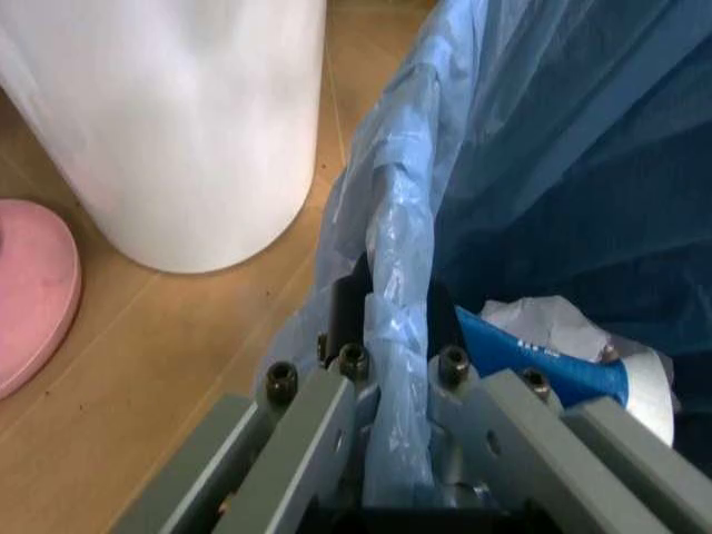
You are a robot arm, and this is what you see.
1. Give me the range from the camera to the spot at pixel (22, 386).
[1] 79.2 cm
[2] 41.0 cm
[2]
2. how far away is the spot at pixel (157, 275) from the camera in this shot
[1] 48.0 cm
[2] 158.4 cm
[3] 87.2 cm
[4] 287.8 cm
[1]
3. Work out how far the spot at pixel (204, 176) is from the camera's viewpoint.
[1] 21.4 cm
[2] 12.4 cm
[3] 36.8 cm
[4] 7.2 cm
[3]
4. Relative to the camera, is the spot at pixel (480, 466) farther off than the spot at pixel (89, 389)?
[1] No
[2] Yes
[1]
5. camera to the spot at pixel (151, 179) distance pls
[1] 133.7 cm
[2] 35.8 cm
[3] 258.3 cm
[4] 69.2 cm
[2]
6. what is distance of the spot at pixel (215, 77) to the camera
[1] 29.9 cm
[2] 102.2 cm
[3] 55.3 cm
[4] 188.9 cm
[1]
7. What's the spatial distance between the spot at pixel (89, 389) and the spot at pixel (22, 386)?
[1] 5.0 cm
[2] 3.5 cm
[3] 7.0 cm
[3]
